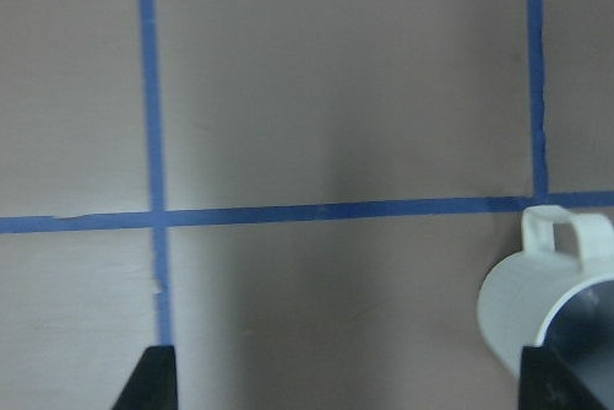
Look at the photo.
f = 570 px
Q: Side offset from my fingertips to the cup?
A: Right: 17.4 cm.
